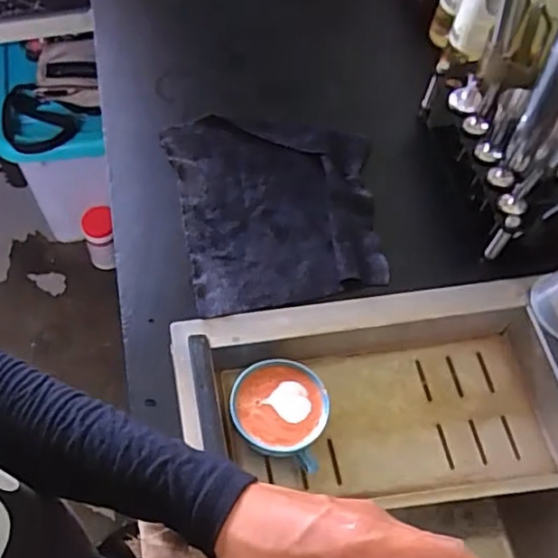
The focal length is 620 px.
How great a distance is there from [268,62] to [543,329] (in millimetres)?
494

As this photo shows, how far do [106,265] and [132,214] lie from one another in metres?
1.058

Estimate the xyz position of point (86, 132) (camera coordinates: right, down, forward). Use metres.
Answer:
(-0.453, -0.333, 1.402)

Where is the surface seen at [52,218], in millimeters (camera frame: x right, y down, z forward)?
(-636, -165, 1655)

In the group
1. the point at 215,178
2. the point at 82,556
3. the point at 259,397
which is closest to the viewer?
the point at 82,556

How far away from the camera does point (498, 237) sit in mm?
713

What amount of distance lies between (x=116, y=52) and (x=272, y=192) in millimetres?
331

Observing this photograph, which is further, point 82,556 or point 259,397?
point 259,397

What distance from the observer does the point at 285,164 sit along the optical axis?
77.5 centimetres

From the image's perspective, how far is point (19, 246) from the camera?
68.64 inches

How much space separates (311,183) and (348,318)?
175 mm

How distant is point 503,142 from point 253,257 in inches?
11.66

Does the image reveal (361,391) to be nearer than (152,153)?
Yes

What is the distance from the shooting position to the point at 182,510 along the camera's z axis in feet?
1.147

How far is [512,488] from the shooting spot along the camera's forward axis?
1.963ft

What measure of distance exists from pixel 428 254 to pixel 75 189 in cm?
97.3

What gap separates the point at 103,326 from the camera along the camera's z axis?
169.3 cm

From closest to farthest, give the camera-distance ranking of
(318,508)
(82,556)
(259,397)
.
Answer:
(318,508) → (82,556) → (259,397)

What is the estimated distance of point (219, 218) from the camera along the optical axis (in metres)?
0.735

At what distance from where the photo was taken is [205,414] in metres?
0.606

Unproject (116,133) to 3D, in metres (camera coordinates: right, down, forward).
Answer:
(-0.216, -0.186, 0.796)

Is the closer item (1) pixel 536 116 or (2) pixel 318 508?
(2) pixel 318 508

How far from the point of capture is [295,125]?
0.807 meters
